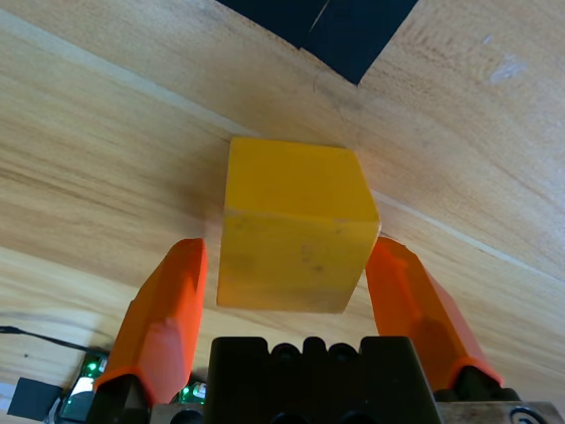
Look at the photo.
[request] I need to know which of pixel (x=401, y=78) and pixel (x=42, y=213) is farther from the camera. Reply in plain English.
[reply] Looks like pixel (x=42, y=213).
[request] which is deeper pixel (x=178, y=167) or pixel (x=141, y=25)
Reply in plain English.
[reply] My answer is pixel (x=178, y=167).
[request] Say how far the yellow cube at (x=296, y=227) is from the tape at (x=310, y=5). Reply in plain English.
[reply] That's roughly 5.7 cm.
[request] Need depth of the yellow cube at (x=296, y=227) from the camera. Reply in plain English.
[reply] About 10.1 cm.
